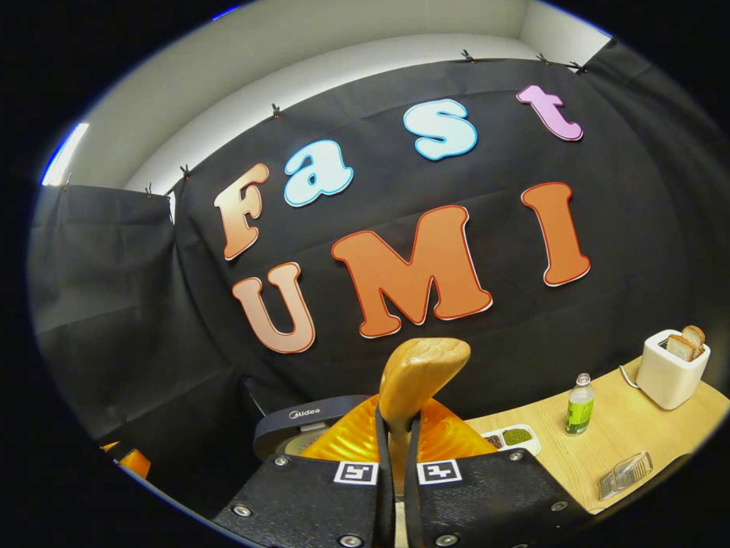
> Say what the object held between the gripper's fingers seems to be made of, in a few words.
Light-coloured wood
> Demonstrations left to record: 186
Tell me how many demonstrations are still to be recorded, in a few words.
186 demonstrations
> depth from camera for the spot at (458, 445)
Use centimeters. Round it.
about 7 cm
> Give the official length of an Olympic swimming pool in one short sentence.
An Olympic swimming pool is 50 metres long.
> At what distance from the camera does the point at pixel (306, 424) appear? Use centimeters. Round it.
about 22 cm
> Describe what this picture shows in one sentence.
A fisheye view shows a gripper holding a wooden object near a table with kitchen items, in front of a black curtain with large colourful letters on it.
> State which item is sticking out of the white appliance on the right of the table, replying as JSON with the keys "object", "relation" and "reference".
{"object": "bread slices", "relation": "in", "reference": "white toaster"}
